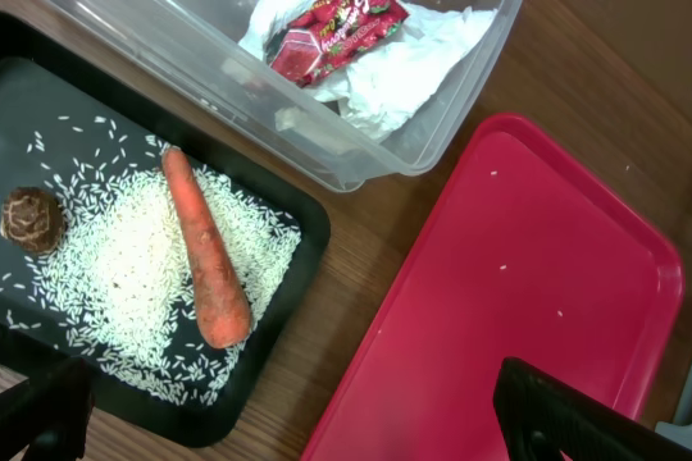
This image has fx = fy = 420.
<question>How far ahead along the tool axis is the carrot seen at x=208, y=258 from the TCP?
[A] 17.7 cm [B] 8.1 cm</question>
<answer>A</answer>
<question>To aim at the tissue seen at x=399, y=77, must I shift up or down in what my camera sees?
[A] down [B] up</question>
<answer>B</answer>
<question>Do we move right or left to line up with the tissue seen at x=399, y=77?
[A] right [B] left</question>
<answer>A</answer>
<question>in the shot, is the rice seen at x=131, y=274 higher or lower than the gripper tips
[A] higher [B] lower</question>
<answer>A</answer>
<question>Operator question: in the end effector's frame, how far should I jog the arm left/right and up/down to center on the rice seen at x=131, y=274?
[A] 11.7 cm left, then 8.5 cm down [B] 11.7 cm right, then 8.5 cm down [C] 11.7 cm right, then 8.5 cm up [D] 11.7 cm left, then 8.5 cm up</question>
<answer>A</answer>
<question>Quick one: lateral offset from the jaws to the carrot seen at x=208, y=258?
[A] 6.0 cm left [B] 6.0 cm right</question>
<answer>A</answer>
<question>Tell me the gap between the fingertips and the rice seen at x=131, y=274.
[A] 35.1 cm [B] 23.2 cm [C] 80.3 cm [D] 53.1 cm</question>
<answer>B</answer>
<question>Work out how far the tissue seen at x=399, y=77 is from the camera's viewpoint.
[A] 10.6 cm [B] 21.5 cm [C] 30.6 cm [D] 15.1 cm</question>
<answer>C</answer>
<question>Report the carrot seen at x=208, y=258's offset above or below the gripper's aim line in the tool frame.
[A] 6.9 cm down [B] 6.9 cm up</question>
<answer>A</answer>
